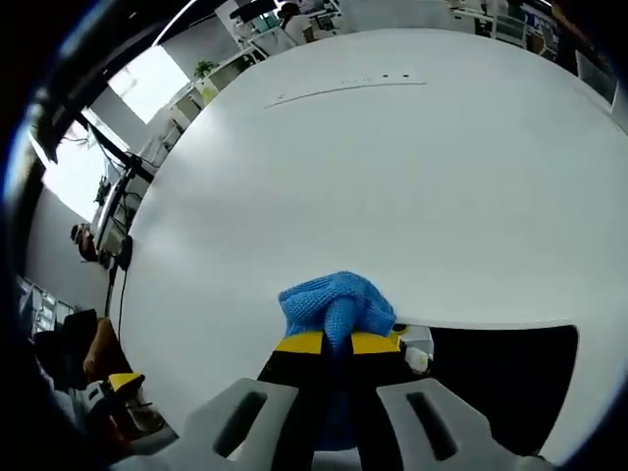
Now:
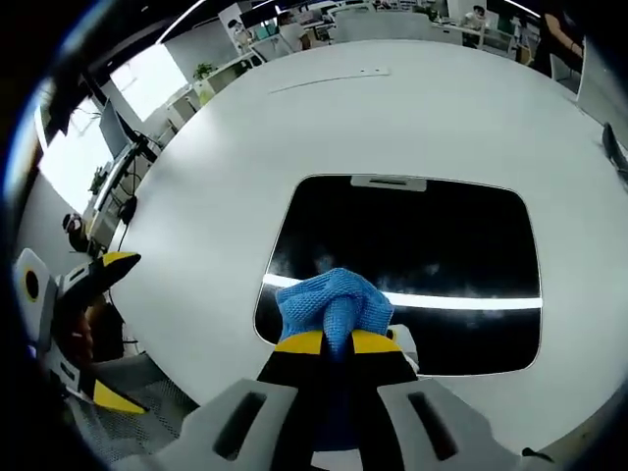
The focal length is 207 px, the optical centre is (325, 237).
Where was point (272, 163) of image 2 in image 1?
[271, 256]
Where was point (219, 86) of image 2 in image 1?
[221, 84]
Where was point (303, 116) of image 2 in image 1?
[311, 160]
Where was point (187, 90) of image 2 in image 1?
[190, 89]
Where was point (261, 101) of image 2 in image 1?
[256, 121]
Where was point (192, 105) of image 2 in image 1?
[197, 103]
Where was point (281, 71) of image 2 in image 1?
[281, 71]
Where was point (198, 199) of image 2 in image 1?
[189, 284]
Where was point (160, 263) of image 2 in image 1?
[164, 351]
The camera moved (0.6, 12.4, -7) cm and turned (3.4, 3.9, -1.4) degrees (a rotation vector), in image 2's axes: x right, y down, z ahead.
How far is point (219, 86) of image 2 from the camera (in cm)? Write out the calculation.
In image 1: (221, 84)
Lens distortion: too large to triangulate
Depth by eye ≈ 254.3 cm
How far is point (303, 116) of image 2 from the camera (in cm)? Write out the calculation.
In image 1: (311, 160)
Lens distortion: too large to triangulate
Depth by eye ≈ 29.6 cm
